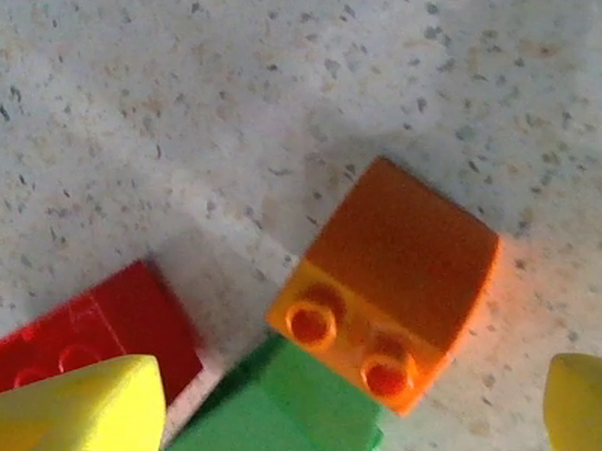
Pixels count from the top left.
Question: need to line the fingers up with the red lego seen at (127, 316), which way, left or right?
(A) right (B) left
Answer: (B) left

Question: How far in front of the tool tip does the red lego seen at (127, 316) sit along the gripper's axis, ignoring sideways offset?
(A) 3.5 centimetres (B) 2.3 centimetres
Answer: (A) 3.5 centimetres

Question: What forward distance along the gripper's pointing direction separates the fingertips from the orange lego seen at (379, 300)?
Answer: 1.5 centimetres.

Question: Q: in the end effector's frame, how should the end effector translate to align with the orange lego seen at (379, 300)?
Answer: Right by 0.5 centimetres, then up by 0.4 centimetres.

